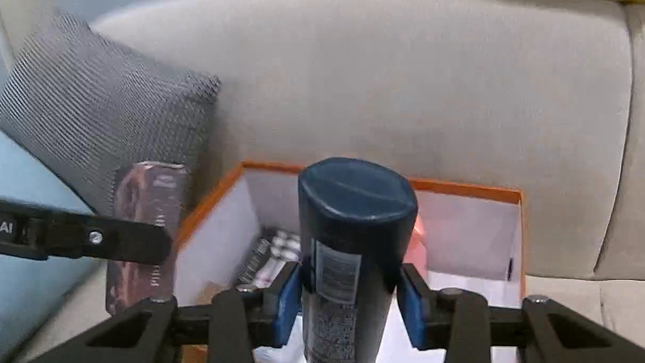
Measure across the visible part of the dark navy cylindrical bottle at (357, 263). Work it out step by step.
Actual span: about 3.0 cm
Opposite edges: (302, 263), (401, 263)
Span in pixels = 401 - 302 = 99 px
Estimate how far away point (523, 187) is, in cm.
41.8
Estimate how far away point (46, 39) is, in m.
0.482
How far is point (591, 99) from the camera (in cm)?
36.2
